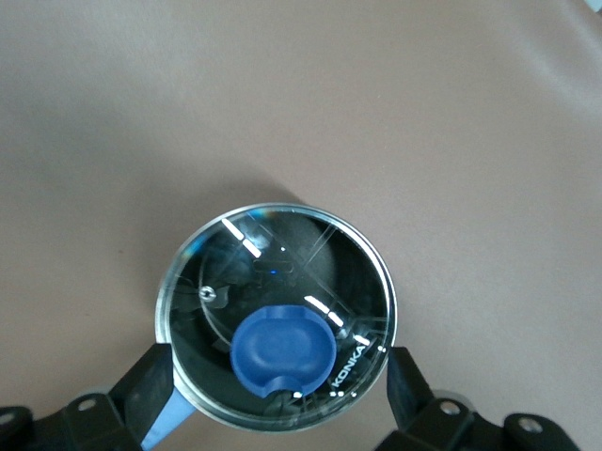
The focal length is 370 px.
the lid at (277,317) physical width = 6.6 in
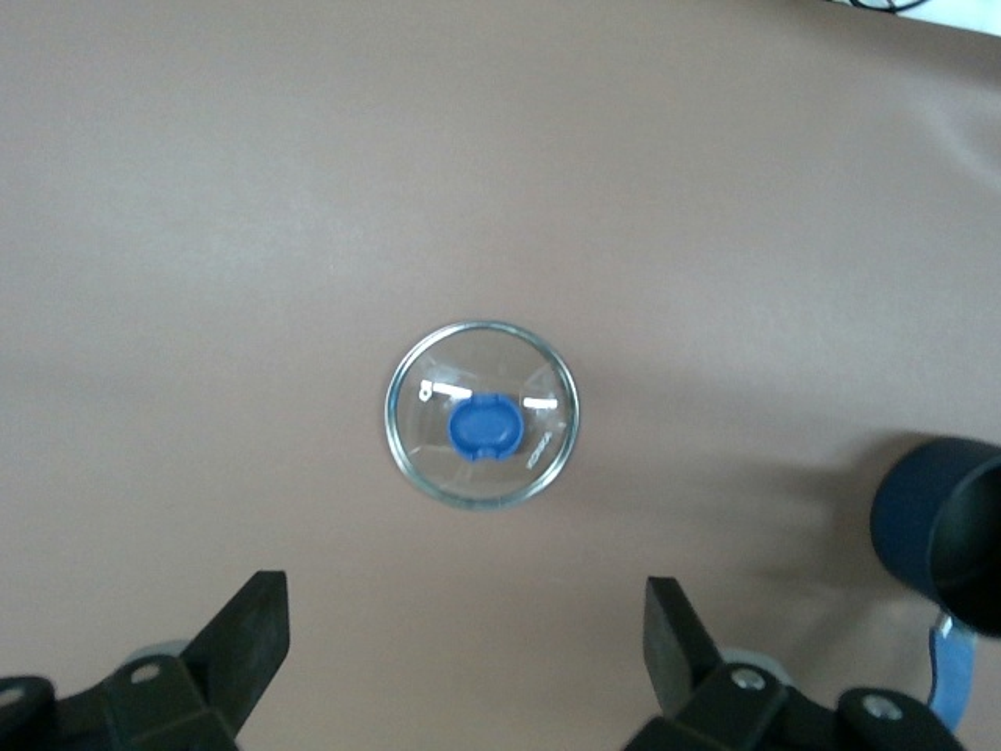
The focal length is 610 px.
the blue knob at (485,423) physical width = 2.4 in
